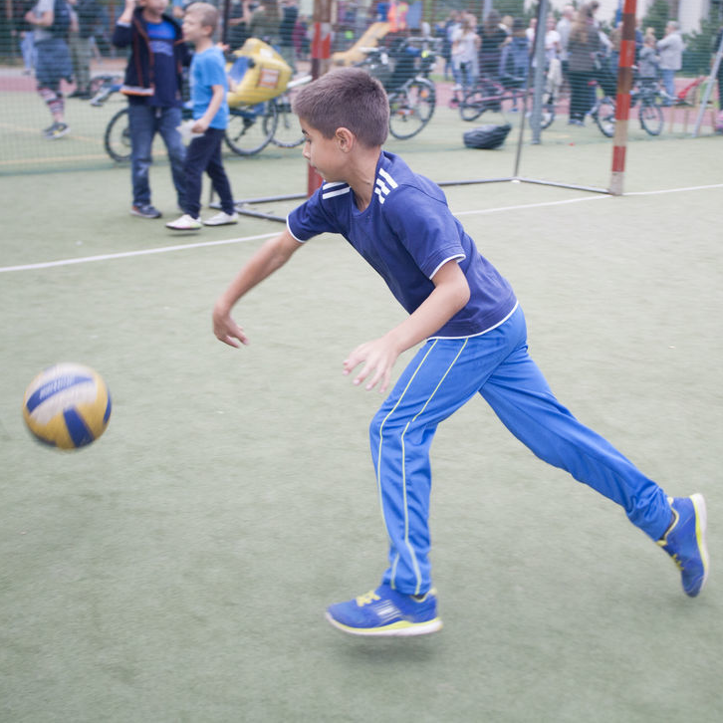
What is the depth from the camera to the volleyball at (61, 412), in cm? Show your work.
Edges: (22, 406), (111, 406)
True span across the line of sight ≈ 30.0 cm
Span in pixels = 111 - 22 = 89 px
Focal length ≈ 1030 px
Depth = focal length * true span / span in pixels = 1030 * 30.0 / 89 = 347.2 cm
